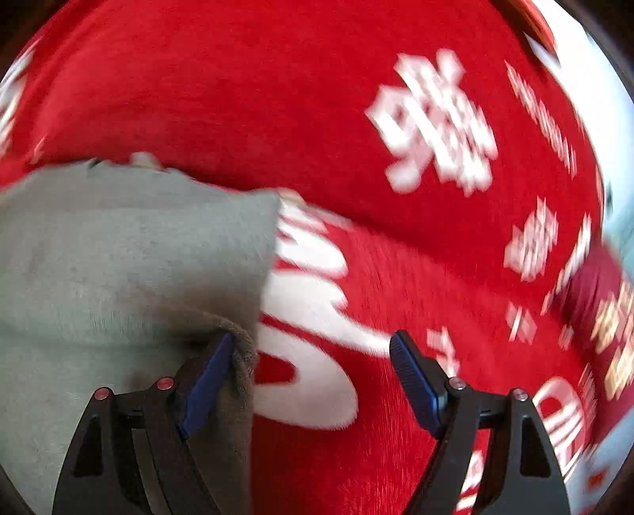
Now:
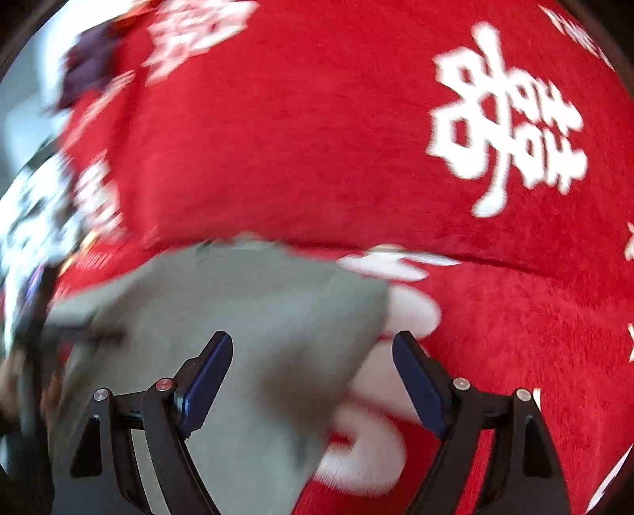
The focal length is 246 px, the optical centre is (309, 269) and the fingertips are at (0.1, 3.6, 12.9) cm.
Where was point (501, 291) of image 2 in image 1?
[398, 260]
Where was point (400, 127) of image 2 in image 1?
[353, 90]
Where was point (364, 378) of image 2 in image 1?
[287, 309]
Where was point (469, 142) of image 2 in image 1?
[404, 124]
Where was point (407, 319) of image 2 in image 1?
[317, 260]
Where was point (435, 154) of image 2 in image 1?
[374, 123]
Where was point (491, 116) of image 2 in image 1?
[427, 112]
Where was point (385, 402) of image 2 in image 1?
[312, 332]
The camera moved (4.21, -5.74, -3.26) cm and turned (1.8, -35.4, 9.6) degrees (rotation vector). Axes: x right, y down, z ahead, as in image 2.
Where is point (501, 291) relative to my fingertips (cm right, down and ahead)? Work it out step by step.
Same point in image 1: (398, 260)
Lens distortion: too large to triangulate
Estimated depth ~ 20.0 cm
Right of the camera ~ 20.2 cm
Down from the camera ~ 2.4 cm
Offset = (right, down, depth) - fingertips = (20.2, 2.4, 20.0) - (0.1, 3.6, 12.9) = (20.1, -1.2, 7.1) cm
Would the fingertips close on that exact spot? no
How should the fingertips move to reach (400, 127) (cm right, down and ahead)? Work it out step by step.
Same point in image 1: (353, 90)
Lens distortion: too large to triangulate
Estimated depth ~ 17.6 cm
Right of the camera ~ 7.8 cm
Down from the camera ~ -12.2 cm
Offset = (right, down, depth) - fingertips = (7.8, -12.2, 17.6) - (0.1, 3.6, 12.9) = (7.7, -15.8, 4.7) cm
Would the fingertips close on that exact spot? no
